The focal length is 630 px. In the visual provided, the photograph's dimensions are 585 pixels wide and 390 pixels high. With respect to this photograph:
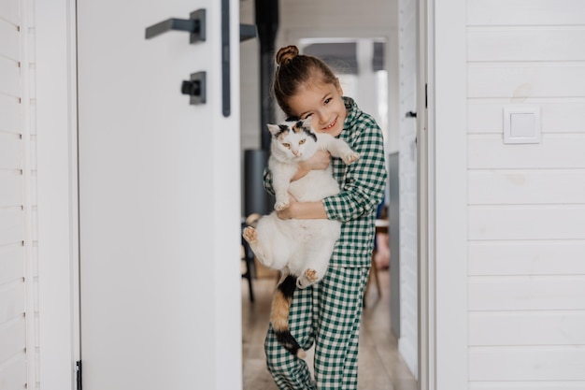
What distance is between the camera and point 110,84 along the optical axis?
173 cm

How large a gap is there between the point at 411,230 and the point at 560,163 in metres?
1.21

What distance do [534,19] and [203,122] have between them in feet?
3.61

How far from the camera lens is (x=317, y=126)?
6.73 ft

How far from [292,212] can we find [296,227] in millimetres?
53

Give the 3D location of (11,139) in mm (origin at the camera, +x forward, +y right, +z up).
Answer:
(1774, -794, 156)

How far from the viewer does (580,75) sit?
6.18 feet

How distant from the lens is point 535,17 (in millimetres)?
1878

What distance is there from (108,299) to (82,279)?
0.57 ft

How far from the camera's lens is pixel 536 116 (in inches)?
73.9

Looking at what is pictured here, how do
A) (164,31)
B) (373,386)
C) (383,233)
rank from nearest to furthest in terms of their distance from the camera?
(164,31), (373,386), (383,233)

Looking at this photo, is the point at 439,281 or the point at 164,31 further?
the point at 439,281

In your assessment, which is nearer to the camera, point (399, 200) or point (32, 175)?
point (32, 175)

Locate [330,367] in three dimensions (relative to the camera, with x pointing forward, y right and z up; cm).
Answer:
(203, 12, -56)

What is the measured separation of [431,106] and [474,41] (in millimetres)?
227

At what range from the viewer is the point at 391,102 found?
5.79 meters

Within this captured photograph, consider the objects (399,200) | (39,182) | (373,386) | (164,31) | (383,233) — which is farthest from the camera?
(383,233)

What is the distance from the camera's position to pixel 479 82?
1.88 metres

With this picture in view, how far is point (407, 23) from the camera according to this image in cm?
304

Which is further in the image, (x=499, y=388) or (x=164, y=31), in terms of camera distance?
(x=499, y=388)

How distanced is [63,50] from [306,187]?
834mm

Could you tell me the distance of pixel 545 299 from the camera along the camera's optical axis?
6.25 ft

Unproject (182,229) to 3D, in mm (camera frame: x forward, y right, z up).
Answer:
(1491, -261, -82)
